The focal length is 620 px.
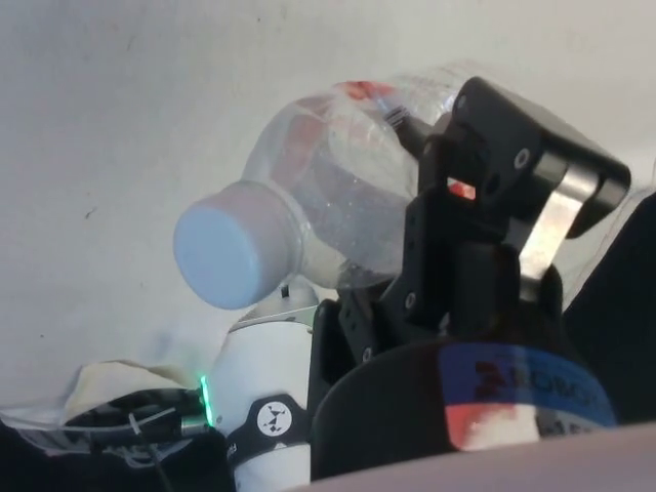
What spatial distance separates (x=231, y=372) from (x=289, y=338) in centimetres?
7.7

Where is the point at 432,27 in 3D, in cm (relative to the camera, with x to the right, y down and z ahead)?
(7.1, -16.1, 44.0)

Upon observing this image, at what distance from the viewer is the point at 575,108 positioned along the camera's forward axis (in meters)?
0.554

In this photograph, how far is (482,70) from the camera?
0.487 m

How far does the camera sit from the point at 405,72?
1.539ft

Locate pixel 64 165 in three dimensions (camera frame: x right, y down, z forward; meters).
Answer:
(-0.198, -0.068, 0.468)

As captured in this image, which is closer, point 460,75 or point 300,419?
point 460,75

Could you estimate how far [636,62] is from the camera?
20.54 inches

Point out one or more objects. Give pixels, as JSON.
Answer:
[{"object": "bottle", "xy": [338, 195]}]

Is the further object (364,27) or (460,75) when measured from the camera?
(460,75)

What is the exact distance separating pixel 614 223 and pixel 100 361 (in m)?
0.632

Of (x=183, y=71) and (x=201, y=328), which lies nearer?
(x=183, y=71)

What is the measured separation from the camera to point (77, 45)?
388 millimetres

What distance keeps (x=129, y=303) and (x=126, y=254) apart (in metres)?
0.091

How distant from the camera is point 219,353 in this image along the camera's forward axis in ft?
2.321

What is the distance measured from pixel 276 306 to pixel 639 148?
0.413m

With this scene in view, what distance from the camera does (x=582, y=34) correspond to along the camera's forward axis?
0.480 meters

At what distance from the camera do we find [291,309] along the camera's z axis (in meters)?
0.717
